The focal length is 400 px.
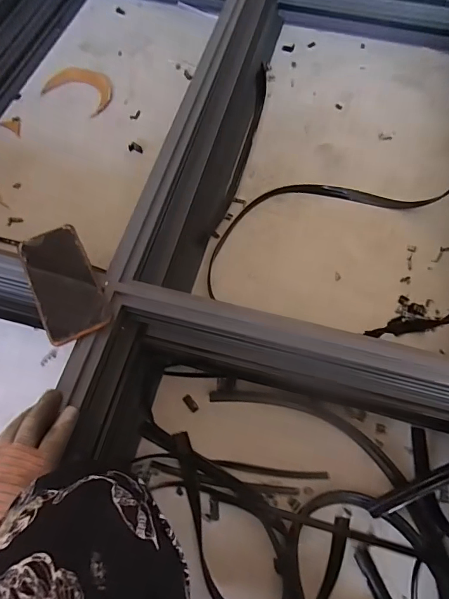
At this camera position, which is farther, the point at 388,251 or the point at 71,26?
the point at 71,26

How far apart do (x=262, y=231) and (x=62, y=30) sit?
861mm

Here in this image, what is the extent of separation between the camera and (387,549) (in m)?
0.583

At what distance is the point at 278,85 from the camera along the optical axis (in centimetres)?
103.5

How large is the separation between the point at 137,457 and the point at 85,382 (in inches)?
9.01

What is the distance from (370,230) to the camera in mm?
843

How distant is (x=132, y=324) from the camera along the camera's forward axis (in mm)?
549

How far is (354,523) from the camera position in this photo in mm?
600

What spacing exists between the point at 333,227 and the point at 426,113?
0.447 m

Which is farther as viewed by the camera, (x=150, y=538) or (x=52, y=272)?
(x=52, y=272)

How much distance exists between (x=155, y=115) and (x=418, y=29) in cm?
75.5

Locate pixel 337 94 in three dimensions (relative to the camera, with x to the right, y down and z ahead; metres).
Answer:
(0.286, -0.520, 1.028)

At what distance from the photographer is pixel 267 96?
39.76 inches

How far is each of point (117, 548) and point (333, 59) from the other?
3.989ft

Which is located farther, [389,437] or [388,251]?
[388,251]

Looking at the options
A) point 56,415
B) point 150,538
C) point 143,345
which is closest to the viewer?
point 150,538

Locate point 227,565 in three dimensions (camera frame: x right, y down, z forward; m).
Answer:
(0.005, 0.381, 0.580)

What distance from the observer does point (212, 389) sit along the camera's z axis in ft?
2.245

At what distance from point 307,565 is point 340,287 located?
0.465 m

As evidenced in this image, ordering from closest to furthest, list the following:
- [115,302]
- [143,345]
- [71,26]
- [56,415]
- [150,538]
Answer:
[150,538] → [56,415] → [115,302] → [143,345] → [71,26]

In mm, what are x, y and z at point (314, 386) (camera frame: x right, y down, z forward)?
(148, 144, 666)

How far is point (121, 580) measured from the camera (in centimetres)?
23.7

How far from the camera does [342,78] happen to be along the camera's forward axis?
3.454 ft
